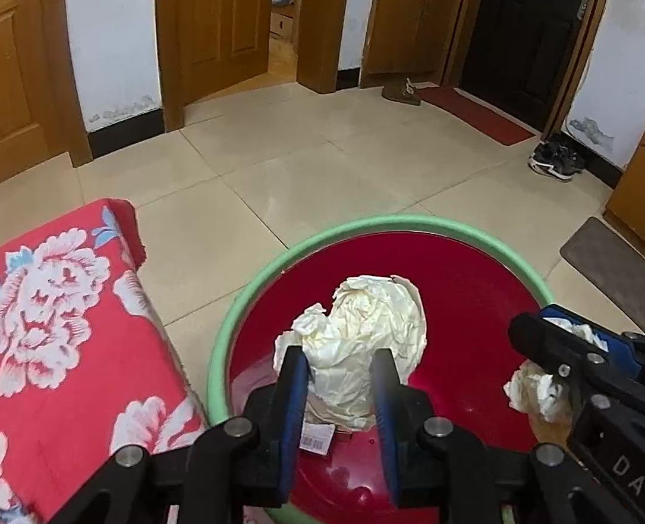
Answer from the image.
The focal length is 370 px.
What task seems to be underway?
Handling crumpled paper over a tub
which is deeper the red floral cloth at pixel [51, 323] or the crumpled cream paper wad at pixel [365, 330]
the red floral cloth
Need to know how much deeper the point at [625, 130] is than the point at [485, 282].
1107 mm
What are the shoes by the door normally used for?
They are worn to protect the feet when walking.
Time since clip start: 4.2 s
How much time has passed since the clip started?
4.2 seconds
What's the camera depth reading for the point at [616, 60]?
1245 mm
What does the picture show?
Black grippers hold crumpled pale paper over a red tub with a green rim, in a tiled room with wooden doors, shoes and a red floral cloth.
